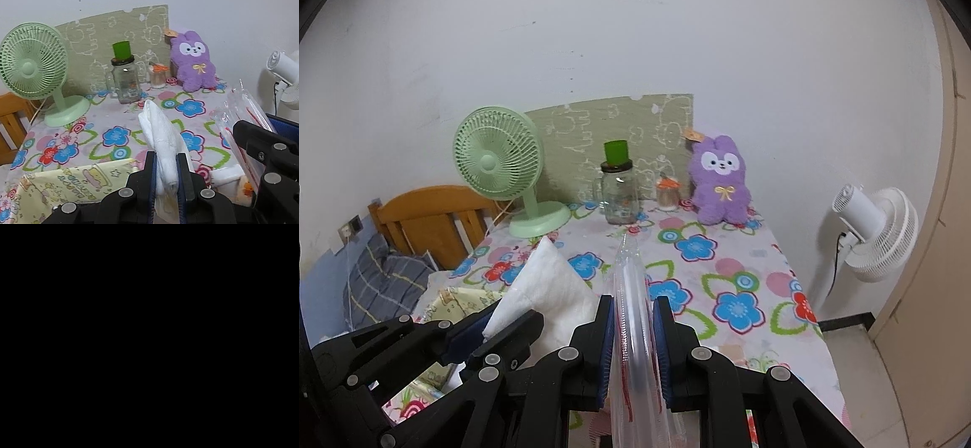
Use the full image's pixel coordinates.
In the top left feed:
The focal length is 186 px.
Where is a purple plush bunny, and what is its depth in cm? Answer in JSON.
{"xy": [193, 63], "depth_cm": 57.2}
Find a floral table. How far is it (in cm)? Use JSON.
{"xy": [114, 137], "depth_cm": 43.7}
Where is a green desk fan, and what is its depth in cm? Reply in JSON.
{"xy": [36, 68], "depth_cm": 36.1}
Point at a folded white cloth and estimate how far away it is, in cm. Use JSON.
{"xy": [162, 137], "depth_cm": 12.7}
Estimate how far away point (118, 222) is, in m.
0.058
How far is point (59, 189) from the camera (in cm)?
23.7
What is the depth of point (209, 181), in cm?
29.3
